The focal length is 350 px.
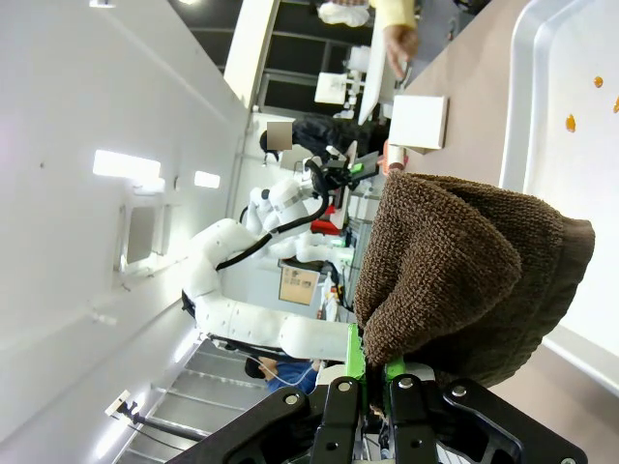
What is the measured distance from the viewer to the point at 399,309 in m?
0.102

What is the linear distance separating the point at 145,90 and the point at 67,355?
2145 mm

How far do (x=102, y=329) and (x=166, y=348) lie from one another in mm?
1526

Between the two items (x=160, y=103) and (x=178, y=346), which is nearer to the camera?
(x=160, y=103)

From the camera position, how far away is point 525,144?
0.329 metres

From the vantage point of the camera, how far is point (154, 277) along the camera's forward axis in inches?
133.39

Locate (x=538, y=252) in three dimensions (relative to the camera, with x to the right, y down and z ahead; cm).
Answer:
(7.6, 0.3, 9.7)

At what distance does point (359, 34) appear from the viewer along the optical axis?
212.01 inches

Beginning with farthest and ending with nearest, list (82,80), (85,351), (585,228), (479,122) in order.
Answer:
1. (85,351)
2. (82,80)
3. (479,122)
4. (585,228)

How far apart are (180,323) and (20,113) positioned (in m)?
3.449

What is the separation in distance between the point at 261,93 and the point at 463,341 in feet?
20.111

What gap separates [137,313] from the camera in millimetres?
3084

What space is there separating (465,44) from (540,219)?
61.1cm

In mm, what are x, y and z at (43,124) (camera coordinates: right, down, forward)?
(-1426, -650, 1478)

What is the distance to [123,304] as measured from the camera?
9.152 feet

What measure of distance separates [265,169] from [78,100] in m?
4.172

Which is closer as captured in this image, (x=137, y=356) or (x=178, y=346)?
(x=137, y=356)

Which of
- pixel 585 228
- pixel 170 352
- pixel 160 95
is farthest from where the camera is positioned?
pixel 170 352

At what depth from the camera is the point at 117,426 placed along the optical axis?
2.684 m

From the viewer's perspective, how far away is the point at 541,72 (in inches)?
11.87

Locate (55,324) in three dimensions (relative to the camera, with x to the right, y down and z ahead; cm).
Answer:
(-160.4, 52.6, 184.6)

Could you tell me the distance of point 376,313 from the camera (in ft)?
0.359

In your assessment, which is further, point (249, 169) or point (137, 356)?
point (249, 169)
